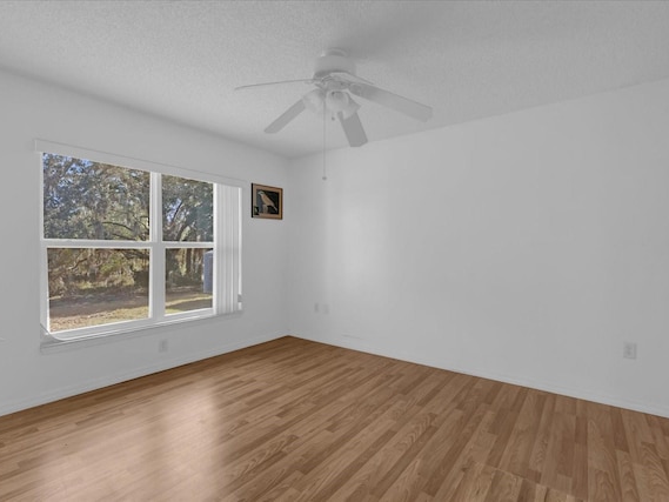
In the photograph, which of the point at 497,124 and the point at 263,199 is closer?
the point at 497,124

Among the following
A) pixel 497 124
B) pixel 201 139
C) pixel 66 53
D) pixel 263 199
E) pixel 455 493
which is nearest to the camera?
pixel 455 493

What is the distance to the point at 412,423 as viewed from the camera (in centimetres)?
242

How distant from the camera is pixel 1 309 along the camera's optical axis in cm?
253

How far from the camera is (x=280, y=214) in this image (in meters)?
4.76

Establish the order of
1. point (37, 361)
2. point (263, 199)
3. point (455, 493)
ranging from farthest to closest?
point (263, 199) → point (37, 361) → point (455, 493)

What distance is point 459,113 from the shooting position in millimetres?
3178

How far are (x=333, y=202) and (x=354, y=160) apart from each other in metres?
0.60

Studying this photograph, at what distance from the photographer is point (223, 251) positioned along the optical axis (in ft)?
13.5

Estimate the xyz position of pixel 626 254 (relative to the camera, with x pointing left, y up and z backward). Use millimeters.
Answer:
(-2280, -27, -2633)

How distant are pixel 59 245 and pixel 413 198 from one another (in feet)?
10.8

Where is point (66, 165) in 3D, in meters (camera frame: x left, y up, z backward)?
(2.23, 0.72, -2.90)

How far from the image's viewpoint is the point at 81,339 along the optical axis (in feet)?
9.62

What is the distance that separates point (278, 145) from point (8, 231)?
2.65 meters

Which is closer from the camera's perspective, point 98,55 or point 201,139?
point 98,55

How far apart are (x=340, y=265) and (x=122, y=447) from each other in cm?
283

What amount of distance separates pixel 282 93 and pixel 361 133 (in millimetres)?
851

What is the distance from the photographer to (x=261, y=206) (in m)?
4.49

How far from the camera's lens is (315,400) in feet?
9.15

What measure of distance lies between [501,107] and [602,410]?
2.61m

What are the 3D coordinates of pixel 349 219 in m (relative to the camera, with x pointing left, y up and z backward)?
(-0.20, 0.40, -4.30)

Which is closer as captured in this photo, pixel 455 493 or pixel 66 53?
pixel 455 493

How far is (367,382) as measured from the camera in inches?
125
